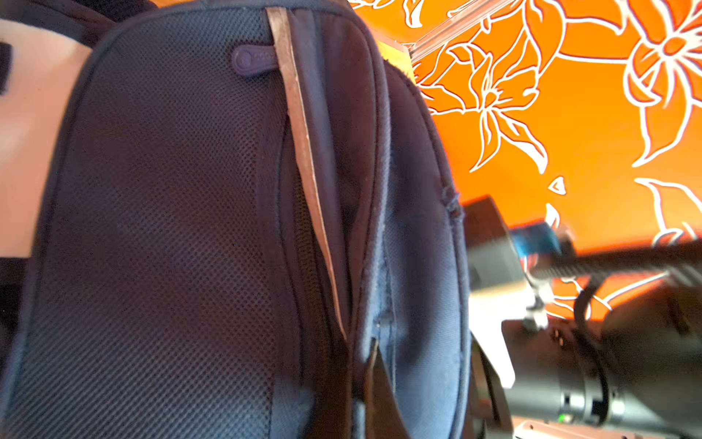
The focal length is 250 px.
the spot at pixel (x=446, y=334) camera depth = 3.9 in
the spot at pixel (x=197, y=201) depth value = 4.2 in
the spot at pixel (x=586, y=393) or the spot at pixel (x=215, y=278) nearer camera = the spot at pixel (x=215, y=278)
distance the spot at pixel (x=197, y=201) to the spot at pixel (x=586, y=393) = 8.8 in
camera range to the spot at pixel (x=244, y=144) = 4.4 in
